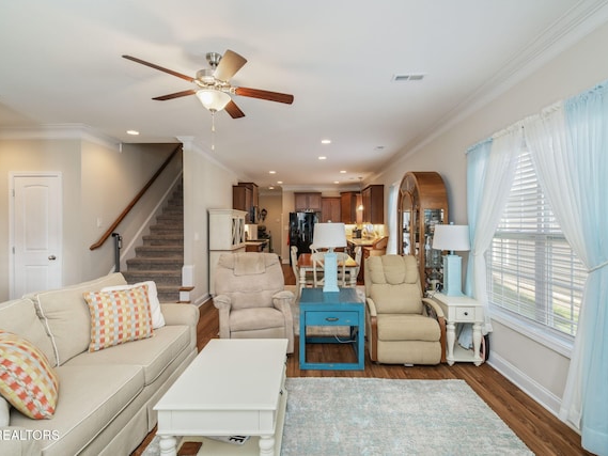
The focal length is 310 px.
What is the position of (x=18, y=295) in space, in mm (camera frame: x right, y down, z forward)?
(-4013, 947, 4345)

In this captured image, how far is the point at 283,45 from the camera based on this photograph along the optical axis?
7.40 feet

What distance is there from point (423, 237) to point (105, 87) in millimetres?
3847

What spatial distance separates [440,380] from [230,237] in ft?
14.0

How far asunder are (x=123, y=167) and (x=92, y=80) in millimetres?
2891

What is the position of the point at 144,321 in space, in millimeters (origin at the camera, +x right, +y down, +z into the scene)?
(-1269, 750, 2460)

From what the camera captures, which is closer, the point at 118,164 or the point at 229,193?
the point at 118,164

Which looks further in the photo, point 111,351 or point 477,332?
point 477,332

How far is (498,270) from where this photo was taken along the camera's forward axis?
3.05m

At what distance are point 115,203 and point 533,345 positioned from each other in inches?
234

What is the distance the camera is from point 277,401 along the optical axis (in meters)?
1.63

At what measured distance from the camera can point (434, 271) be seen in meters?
3.91

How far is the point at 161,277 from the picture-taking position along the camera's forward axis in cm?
544

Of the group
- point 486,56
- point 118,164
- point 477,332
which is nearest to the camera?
point 486,56

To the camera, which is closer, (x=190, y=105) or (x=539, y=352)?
(x=539, y=352)

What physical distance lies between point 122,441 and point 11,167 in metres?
4.54

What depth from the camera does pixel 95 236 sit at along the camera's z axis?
4730 mm

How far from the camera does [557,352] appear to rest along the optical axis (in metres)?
2.22

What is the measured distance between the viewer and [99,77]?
2.76 metres

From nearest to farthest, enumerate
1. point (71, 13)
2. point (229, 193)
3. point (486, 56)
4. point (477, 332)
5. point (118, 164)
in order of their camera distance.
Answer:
1. point (71, 13)
2. point (486, 56)
3. point (477, 332)
4. point (118, 164)
5. point (229, 193)

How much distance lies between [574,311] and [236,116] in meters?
3.08

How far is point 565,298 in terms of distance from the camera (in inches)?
88.2

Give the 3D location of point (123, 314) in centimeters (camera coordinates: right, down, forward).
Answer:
(-138, 66, 237)
